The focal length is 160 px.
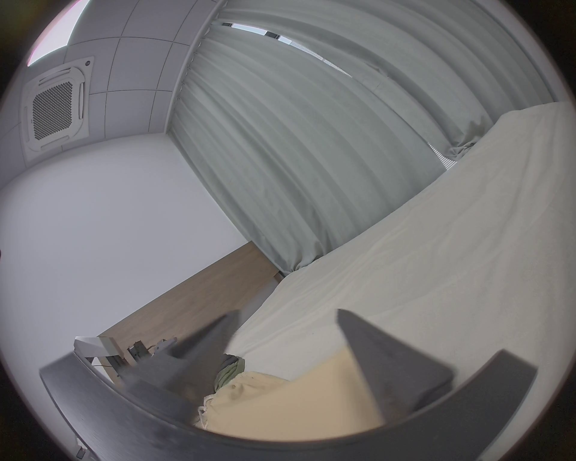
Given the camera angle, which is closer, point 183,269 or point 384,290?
point 384,290

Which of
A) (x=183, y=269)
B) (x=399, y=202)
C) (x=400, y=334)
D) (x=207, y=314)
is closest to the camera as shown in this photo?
(x=400, y=334)

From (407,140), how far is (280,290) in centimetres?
122.0

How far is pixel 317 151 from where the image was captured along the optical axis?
34.64 inches

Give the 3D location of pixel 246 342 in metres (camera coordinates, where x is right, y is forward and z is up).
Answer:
(-0.187, 0.607, -0.508)

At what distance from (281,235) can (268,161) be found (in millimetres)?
601

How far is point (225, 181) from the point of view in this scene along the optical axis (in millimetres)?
1368

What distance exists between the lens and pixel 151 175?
1247 mm

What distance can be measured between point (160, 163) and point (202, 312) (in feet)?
5.393

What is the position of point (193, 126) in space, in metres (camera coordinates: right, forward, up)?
(-1.017, 1.331, 1.127)

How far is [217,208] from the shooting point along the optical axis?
1.533 meters

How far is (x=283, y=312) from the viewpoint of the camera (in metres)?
0.677

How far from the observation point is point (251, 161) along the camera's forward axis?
3.806ft

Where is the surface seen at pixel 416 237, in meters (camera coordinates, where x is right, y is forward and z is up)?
(0.389, 0.387, -0.020)

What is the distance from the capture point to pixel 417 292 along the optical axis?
235 millimetres

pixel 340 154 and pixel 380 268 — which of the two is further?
pixel 340 154

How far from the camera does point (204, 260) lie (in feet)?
3.830

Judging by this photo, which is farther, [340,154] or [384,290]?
[340,154]

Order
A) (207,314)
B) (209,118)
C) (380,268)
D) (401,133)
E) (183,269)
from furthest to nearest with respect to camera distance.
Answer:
(209,118), (183,269), (207,314), (401,133), (380,268)

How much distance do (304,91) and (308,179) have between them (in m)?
0.568

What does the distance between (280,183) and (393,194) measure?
736mm

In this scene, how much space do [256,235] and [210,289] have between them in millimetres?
626

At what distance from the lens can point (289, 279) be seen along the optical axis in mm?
1184
